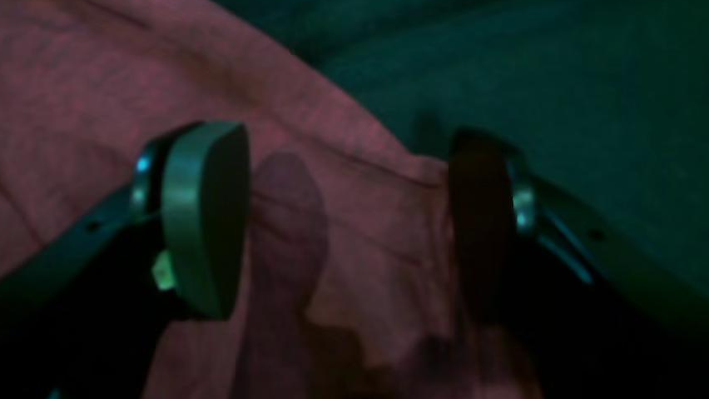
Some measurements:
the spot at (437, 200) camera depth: 11.8 cm
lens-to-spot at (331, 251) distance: 12.2 cm
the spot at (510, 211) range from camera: 8.4 cm
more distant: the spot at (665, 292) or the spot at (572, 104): the spot at (572, 104)
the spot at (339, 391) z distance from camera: 12.3 cm
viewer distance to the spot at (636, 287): 6.4 cm
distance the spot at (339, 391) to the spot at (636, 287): 8.4 cm
